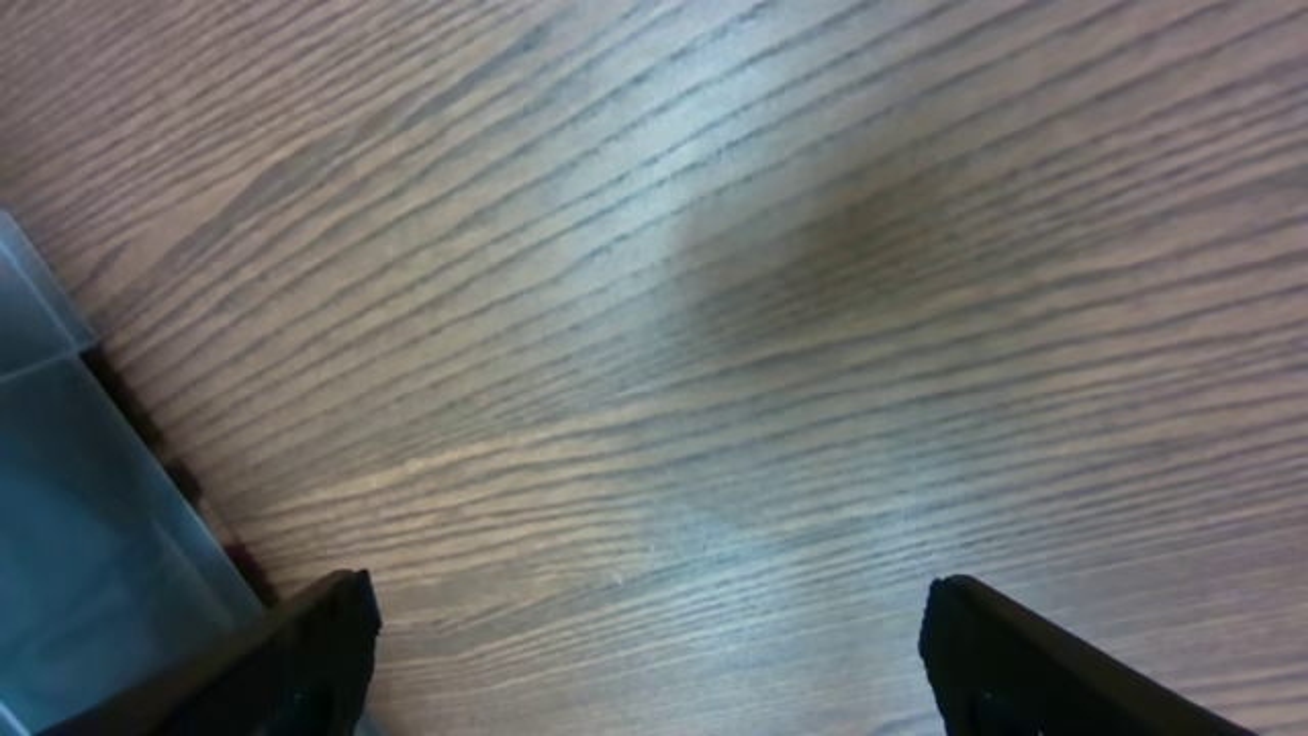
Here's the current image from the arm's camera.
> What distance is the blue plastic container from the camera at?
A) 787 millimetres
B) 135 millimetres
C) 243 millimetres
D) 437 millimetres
C)
